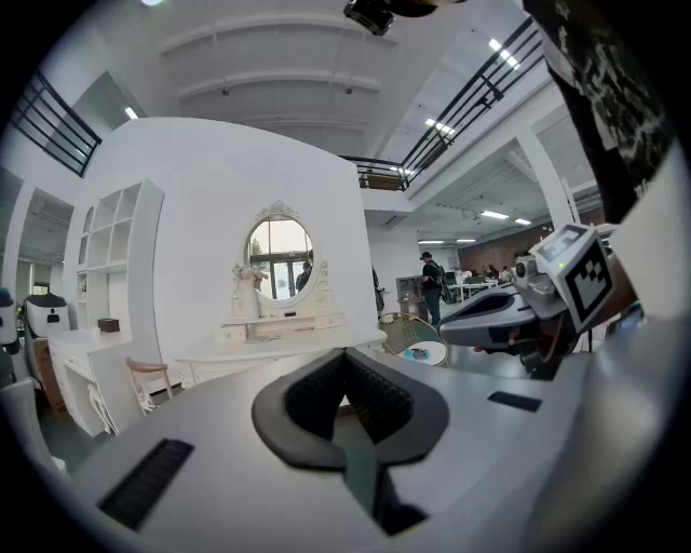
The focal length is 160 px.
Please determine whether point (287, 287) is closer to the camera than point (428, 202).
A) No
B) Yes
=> B
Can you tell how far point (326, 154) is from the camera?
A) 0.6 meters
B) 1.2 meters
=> B
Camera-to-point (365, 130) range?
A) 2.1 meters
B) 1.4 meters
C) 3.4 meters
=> C
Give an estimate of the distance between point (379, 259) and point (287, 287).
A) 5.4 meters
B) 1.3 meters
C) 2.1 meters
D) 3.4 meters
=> D
